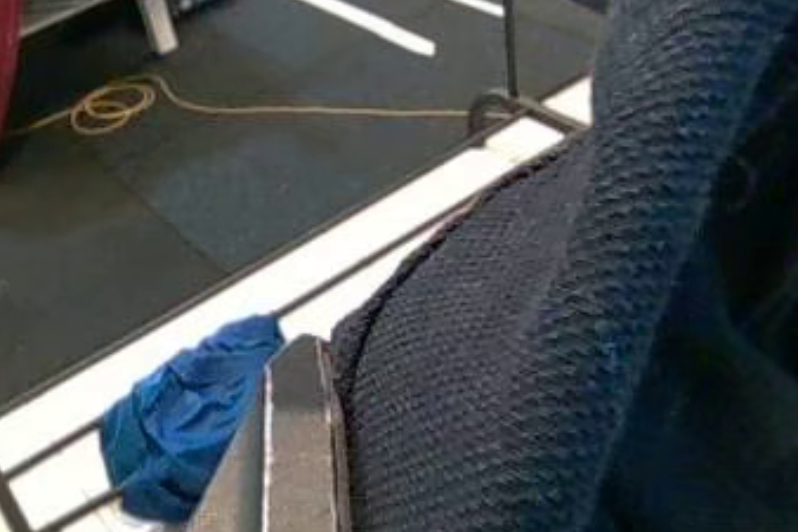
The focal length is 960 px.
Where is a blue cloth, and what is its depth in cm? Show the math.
Pixel: (187, 426)
Edges: (123, 510), (224, 325)
Apparent size = √((224 − 123)² + (510 − 325)²) = 211 px
Physical size ≈ 25.2 cm
Distance from the camera = focal length × physical size / apparent size = 960 × 25.2 / 211 = 114.7 cm
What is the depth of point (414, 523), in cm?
6.5
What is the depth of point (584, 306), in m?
0.062
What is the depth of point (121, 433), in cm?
114.3
